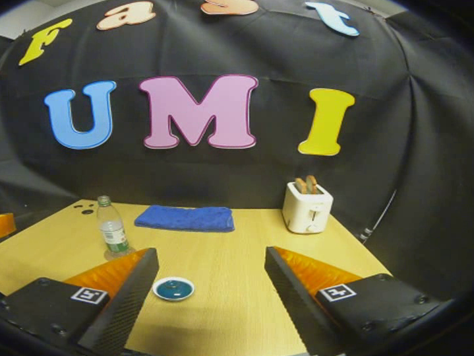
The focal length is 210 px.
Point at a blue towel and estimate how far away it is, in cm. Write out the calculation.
Location: (209, 220)
Endpoints: (138, 217), (232, 219)
Span in pixels = √((232 − 138)² + (219 − 217)²) = 94 px
Actual span ≈ 35.4 cm
Distance from the camera = focal length × actual span ÷ span in pixels = 210 × 35.4 ÷ 94 = 79.1 cm
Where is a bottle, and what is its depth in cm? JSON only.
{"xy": [110, 221], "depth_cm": 46.4}
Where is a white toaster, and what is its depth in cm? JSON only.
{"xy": [306, 210], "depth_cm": 59.8}
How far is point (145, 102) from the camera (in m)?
0.68
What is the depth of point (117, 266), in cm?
11.2
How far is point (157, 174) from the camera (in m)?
0.79
